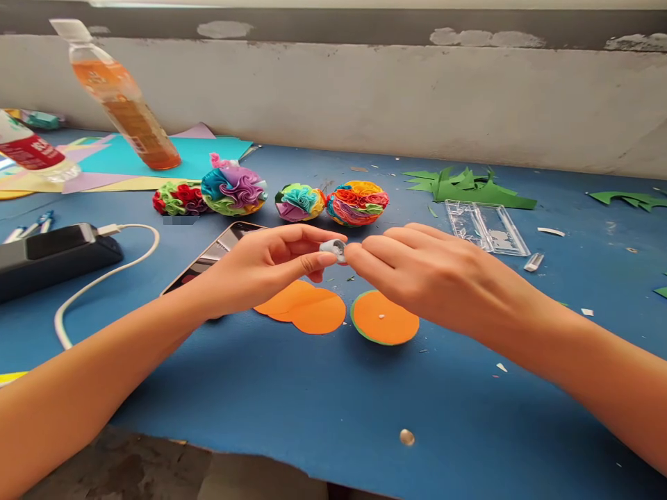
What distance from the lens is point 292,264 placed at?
0.509 feet

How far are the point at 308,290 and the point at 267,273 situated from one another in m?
0.11

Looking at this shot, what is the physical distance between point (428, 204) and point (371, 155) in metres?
0.22

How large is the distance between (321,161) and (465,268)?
0.43 metres

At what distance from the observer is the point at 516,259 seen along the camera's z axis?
313 mm

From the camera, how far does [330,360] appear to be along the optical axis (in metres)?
0.20

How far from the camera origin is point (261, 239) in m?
0.15

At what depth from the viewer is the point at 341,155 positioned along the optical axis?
1.562ft

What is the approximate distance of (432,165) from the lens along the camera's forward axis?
1.536ft

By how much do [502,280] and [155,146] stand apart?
0.52 m

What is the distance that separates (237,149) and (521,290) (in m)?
0.55

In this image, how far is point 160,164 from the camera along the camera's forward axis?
37.5 centimetres

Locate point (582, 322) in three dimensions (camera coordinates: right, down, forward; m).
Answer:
(0.128, 0.050, 0.130)

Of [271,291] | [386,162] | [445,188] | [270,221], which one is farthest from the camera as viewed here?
[386,162]

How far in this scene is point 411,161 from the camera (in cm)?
47.7

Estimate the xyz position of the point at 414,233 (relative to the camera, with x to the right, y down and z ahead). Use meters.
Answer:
(0.047, -0.013, 0.136)

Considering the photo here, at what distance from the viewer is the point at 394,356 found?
0.701 feet

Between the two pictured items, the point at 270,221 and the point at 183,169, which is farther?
the point at 183,169

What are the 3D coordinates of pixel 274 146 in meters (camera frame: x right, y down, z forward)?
(-0.135, -0.307, 0.482)

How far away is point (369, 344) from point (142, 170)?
54.1 cm

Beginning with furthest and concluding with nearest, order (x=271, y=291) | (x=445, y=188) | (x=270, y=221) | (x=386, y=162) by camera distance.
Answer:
(x=386, y=162) > (x=445, y=188) > (x=270, y=221) > (x=271, y=291)
